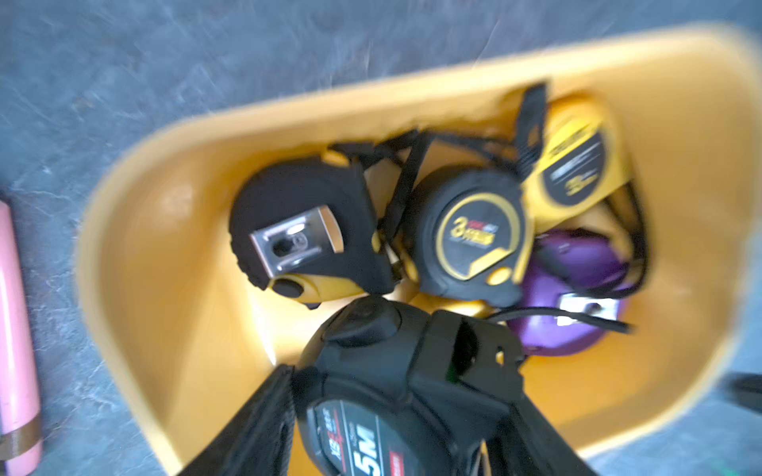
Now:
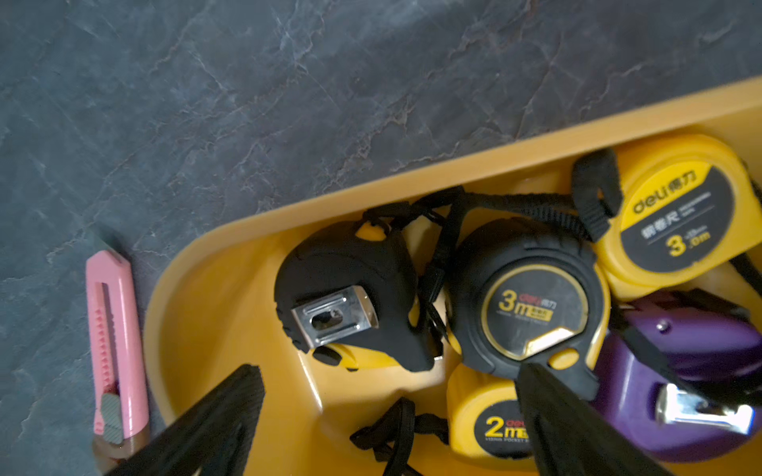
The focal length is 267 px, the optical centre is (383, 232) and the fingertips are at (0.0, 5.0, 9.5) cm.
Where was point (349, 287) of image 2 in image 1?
[314, 208]
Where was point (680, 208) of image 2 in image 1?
[577, 156]
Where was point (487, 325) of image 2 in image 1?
[442, 249]
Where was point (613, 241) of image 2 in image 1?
[534, 181]
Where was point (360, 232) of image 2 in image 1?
[325, 158]
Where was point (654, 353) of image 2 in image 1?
[560, 266]
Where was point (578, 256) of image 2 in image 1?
[514, 188]
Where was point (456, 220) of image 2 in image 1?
[416, 158]
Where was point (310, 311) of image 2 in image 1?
[271, 236]
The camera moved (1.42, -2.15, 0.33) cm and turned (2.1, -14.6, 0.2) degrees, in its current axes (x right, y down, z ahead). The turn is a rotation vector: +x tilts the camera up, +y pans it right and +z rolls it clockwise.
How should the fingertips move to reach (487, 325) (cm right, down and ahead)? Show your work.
Same point in image 1: (442, 249)
Lens distortion: small, but non-square pixels can throw off triangulation
Estimated depth ~ 10.6 cm
Right of the camera ~ 4.2 cm
Down from the camera ~ 3.5 cm
Offset = (right, down, depth) - fingertips = (4.2, 3.5, 10.6) - (0.0, 5.0, 9.5) = (4.2, -1.5, 1.1) cm
Between the fingers? no
